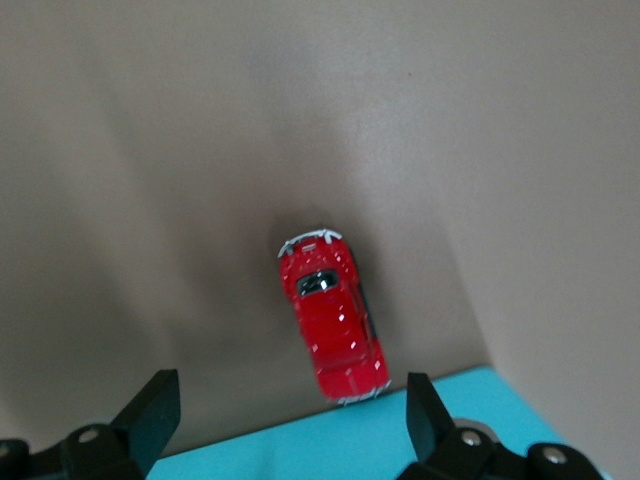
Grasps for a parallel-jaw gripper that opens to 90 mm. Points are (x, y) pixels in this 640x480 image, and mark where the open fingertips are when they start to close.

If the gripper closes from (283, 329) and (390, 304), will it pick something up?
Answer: Yes

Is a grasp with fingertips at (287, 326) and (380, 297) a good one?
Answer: Yes

